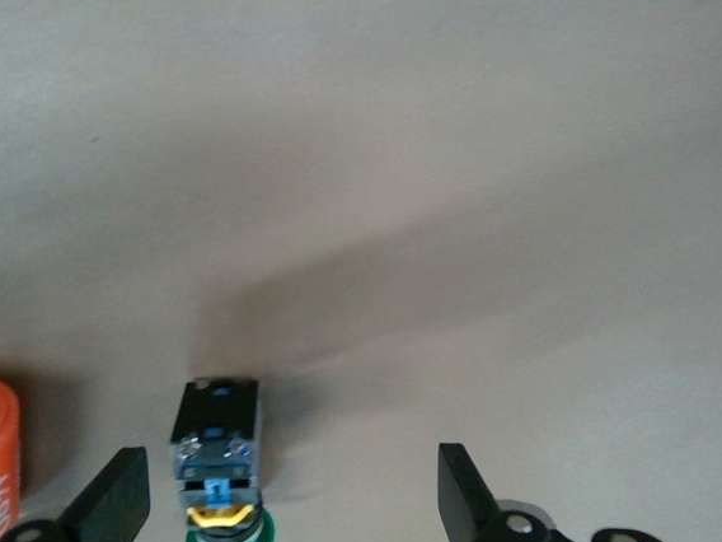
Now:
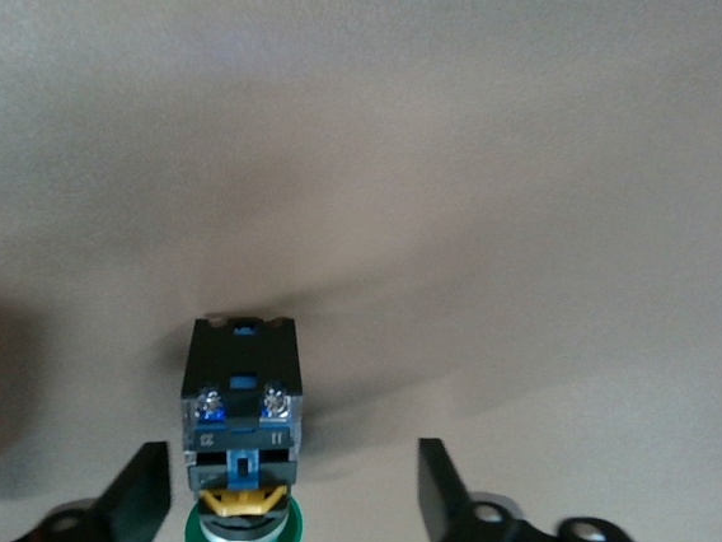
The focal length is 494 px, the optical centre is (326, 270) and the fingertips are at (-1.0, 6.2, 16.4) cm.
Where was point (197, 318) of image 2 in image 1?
[188, 382]
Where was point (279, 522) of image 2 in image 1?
[253, 530]
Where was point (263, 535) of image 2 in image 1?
[241, 541]
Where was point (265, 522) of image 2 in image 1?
[240, 531]
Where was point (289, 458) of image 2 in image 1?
[250, 485]
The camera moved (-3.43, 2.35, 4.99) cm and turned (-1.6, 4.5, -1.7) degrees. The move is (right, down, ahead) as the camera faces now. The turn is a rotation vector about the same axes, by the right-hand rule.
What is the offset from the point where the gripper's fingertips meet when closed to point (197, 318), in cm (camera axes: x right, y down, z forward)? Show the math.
In image 1: (188, 382)
Lens distortion: small
With the camera's turn undone = (188, 382) rotated by (1.6, -4.5, 1.7) degrees = (143, 365)
Parallax in x = 143 - 197 = -54 px
Pixels from centre = 143 - 326 = -183 px
Depth = (focal length * move right - pixels from centre * move ahead) / parallax = (494 * (-3.43) - (-183) * 4.99) / (-54) = (-1694.42 - (-913.17)) / (-54) = -781.25 / (-54) = 14.5 cm
Right of the camera = (x - centre x) * depth / focal length = (197 - 326) * 14.5 / 494 = -3.8 cm
Down from the camera = (y - centre y) * depth / focal length = (318 - 270) * 14.5 / 494 = 1.4 cm
Offset = (right, down, depth) - fingertips = (-3.8, 1.4, 14.5) - (-1.0, 6.2, 16.4) = (-2.8, -4.8, -1.9) cm
Is that point where the fingertips would close? no
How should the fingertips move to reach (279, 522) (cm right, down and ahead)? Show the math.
In image 1: (253, 530)
Lens distortion: small
With the camera's turn undone = (253, 530) rotated by (1.6, -4.5, 1.7) degrees = (207, 514)
Parallax in x = 207 - 279 = -72 px
Pixels from centre = 207 - 326 = -119 px
Depth = (focal length * move right - pixels from centre * move ahead) / parallax = (494 * (-3.43) - (-119) * 4.99) / (-72) = (-1694.42 - (-593.81)) / (-72) = -1100.61 / (-72) = 15.3 cm
Right of the camera = (x - centre x) * depth / focal length = (279 - 326) * 15.3 / 494 = -1.5 cm
Down from the camera = (y - centre y) * depth / focal length = (522 - 270) * 15.3 / 494 = 7.8 cm
Offset = (right, down, depth) - fingertips = (-1.5, 7.8, 15.3) - (-1.0, 6.2, 16.4) = (-0.5, 1.6, -1.1) cm
Is that point where the fingertips would close? maybe
